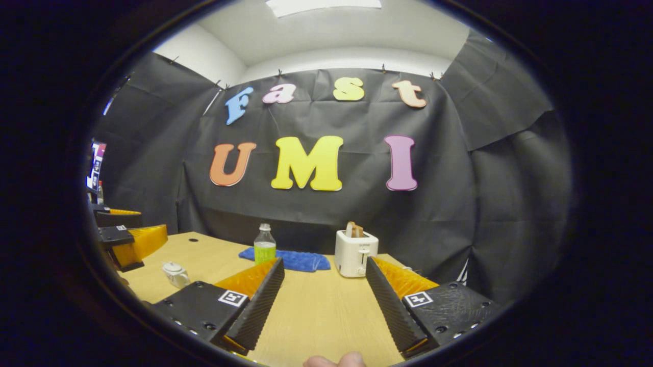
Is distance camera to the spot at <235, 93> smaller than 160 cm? Yes
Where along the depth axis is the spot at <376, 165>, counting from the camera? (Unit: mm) ~648 mm
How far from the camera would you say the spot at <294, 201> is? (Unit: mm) ~687 mm
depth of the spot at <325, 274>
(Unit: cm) ~45.6 cm
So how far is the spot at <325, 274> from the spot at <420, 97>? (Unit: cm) ~109.2 cm
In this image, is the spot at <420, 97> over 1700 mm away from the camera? No
